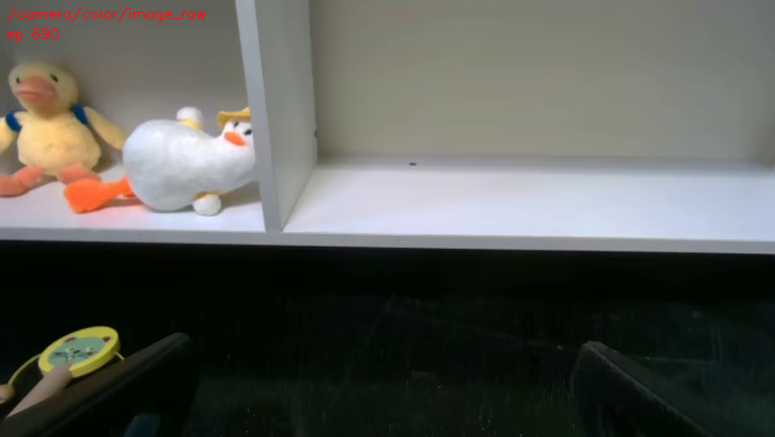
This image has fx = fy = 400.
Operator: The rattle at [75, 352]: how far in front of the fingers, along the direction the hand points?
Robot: I'd say 13.7 centimeters.
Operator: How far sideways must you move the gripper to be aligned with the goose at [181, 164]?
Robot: Just about 16.8 centimeters to the left.
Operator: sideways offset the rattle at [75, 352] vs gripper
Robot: 23.7 centimeters to the left, approximately.
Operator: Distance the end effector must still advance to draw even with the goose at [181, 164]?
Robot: Approximately 22.5 centimeters.
